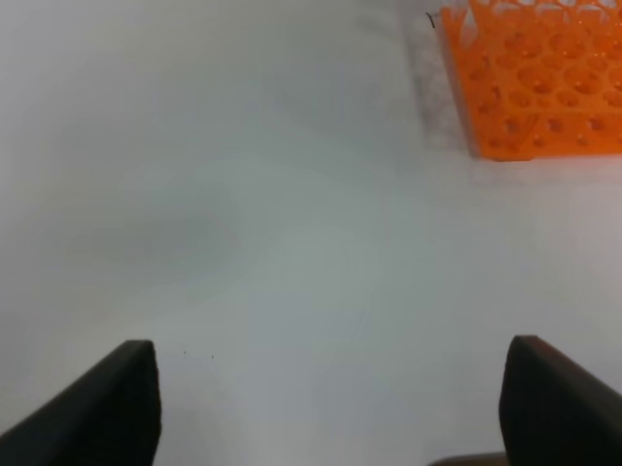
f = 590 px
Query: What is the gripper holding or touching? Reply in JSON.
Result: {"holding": null, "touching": null}
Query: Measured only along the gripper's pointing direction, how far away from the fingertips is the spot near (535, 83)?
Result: The spot near (535, 83): 32.5 centimetres.
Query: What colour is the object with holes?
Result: The object with holes is bright orange.
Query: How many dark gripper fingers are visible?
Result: Two dark gripper fingers are visible.
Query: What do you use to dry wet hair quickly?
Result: A hairdryer
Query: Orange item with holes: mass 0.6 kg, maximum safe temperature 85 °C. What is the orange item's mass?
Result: The orange item's mass is 0.6 kg.
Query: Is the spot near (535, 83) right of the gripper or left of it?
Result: Right, as far as I can tell.
